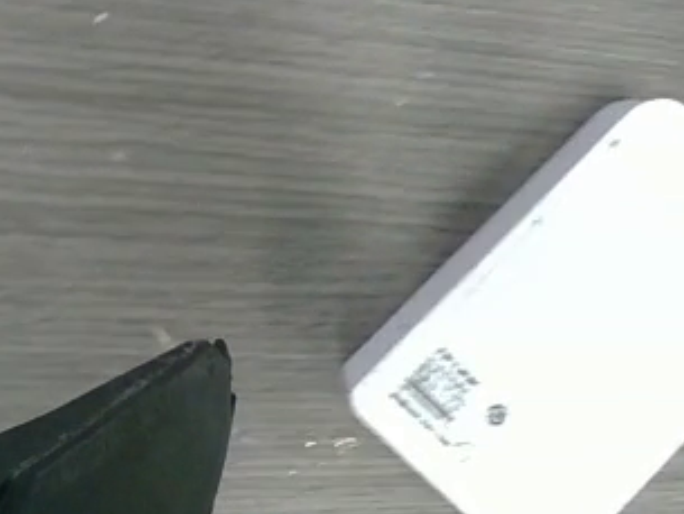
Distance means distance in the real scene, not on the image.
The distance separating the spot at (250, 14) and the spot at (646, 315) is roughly 11.4cm.
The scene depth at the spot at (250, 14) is 22.6cm.
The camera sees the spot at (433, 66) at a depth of 23.1cm.
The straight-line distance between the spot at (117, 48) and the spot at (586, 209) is 10.9cm.
